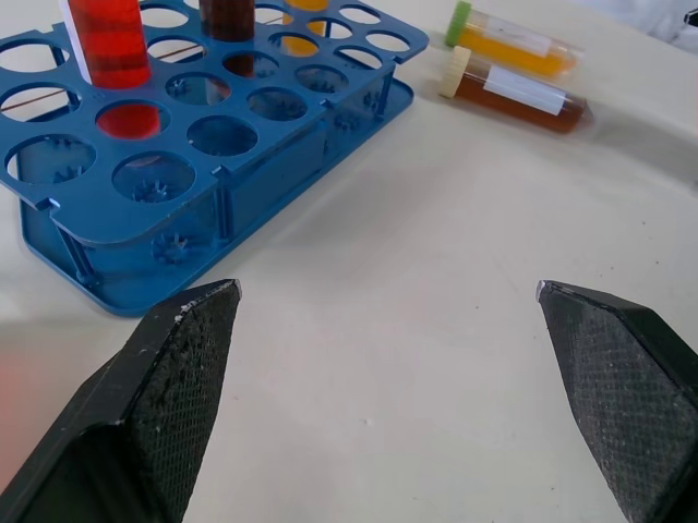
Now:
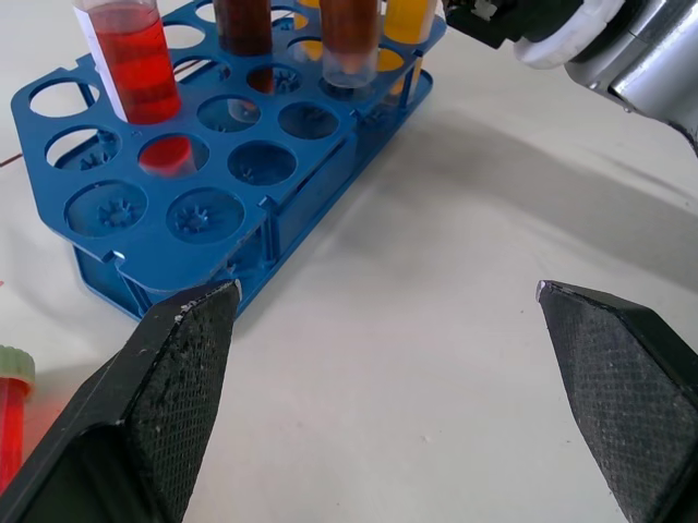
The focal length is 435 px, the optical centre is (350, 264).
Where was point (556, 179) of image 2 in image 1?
[527, 194]
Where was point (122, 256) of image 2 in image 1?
[58, 205]
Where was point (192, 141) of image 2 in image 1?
[155, 110]
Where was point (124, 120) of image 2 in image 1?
[89, 82]
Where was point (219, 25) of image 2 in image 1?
[202, 12]
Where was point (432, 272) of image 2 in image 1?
[391, 268]
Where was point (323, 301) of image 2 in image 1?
[273, 284]
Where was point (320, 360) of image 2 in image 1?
[260, 341]
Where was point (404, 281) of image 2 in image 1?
[360, 274]
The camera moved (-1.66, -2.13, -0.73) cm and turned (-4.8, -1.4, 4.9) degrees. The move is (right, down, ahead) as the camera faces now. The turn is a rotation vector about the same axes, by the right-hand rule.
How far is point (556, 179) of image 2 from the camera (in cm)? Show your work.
In image 1: (527, 194)
Lens distortion: small
Corrected for the turn = (527, 194) rotated by (4.8, 1.4, -4.9) degrees = (535, 139)
Parallax in y = 139 - 179 = -40 px
Pixels from centre = 139 - 264 = -125 px
Depth = (focal length * move down - pixels from centre * move ahead) / parallax = (435 * (-2.13) - (-125) * (-0.73)) / (-40) = (-926.55 - 91.25) / (-40) = -1017.8 / (-40) = 25.4 cm
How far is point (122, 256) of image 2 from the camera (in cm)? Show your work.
In image 1: (58, 205)
Lens distortion: small
Corrected for the turn = (58, 205) rotated by (4.8, 1.4, -4.9) degrees = (64, 193)
Parallax in y = 193 - 256 = -63 px
Pixels from centre = 193 - 264 = -71 px
Depth = (focal length * move down - pixels from centre * move ahead) / parallax = (435 * (-2.13) - (-71) * (-0.73)) / (-63) = (-926.55 - 51.83) / (-63) = -978.38 / (-63) = 15.5 cm
